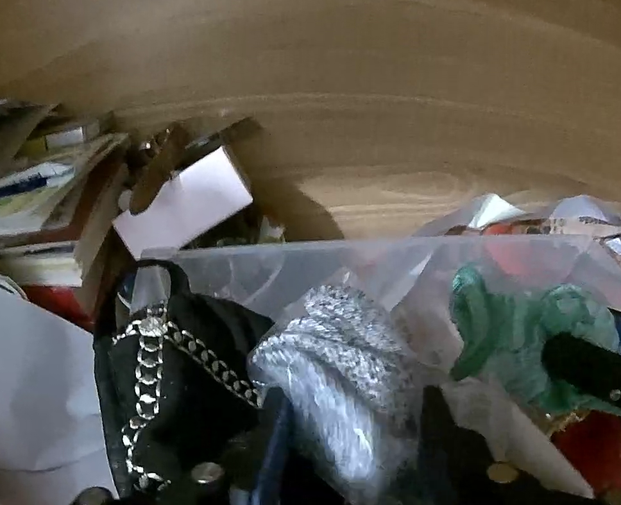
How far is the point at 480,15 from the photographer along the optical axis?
211 mm

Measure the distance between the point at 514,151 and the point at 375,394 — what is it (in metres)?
0.259

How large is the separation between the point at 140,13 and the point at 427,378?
9.42 inches

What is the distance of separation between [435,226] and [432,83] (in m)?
0.119

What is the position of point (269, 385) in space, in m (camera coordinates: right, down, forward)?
(-0.013, 0.039, 0.113)

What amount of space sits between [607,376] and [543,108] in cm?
23.7

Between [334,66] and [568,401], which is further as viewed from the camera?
[334,66]

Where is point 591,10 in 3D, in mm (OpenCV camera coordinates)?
(205, -198, 203)

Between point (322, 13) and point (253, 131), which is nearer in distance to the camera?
point (322, 13)

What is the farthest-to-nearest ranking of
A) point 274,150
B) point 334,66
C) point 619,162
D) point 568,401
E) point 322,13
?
point 619,162 > point 274,150 > point 334,66 > point 322,13 > point 568,401

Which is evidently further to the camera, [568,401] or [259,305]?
[259,305]

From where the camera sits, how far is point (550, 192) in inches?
12.18

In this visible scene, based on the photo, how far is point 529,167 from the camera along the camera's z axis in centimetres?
29.2

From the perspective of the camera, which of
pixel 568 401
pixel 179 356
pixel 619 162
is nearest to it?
pixel 179 356

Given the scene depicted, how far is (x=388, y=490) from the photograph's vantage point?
0.091 m

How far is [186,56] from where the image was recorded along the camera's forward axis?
0.686 feet

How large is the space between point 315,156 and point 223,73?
0.280ft

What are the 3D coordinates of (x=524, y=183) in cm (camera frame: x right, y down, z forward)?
(18.2, -6.4, 30.2)

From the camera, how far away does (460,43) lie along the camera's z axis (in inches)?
8.83

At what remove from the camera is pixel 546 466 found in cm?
8.9

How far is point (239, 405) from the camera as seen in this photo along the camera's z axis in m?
0.107

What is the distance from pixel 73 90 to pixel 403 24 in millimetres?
210

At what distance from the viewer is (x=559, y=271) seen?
20.6 cm
